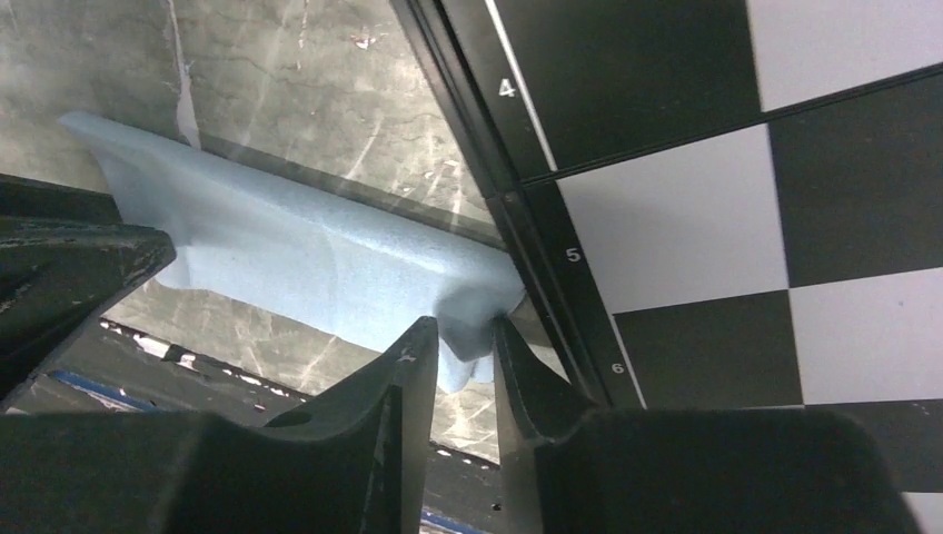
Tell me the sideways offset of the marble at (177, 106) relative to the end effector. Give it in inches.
3.1in to the left

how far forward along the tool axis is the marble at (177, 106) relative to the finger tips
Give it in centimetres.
about 3.8cm

